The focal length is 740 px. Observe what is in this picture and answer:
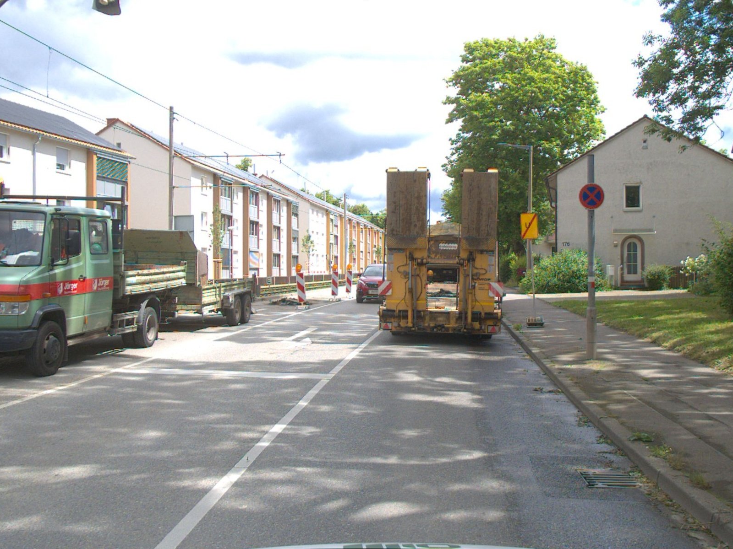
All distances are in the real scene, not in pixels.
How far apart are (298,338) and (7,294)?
7.43 metres

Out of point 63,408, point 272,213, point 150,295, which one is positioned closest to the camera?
point 63,408

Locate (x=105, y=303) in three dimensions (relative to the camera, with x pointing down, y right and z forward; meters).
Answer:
(0.45, -4.23, 11.94)

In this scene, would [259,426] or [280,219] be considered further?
[280,219]

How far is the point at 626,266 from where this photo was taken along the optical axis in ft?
129

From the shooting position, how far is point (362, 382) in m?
10.2

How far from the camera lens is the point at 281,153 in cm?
4187

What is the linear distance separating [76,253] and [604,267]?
33953mm

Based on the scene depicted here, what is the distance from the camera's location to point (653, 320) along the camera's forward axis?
54.4ft

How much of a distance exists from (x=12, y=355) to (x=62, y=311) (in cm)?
86

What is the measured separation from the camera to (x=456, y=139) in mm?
57768

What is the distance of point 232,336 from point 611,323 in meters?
9.21

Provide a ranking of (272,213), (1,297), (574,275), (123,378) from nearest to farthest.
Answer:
(1,297) → (123,378) → (574,275) → (272,213)

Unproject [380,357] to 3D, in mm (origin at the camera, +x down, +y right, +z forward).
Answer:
(1387, 247, 12977)

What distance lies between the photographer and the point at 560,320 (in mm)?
20218

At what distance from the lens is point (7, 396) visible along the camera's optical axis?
28.0ft

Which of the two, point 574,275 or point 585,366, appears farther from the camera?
point 574,275

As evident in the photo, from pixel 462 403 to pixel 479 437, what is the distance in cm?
177

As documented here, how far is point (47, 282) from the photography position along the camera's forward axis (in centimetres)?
1008

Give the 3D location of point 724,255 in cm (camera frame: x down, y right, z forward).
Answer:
(-39, 751, 1554)

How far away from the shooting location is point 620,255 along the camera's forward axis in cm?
3961

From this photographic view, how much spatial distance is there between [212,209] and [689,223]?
115 ft
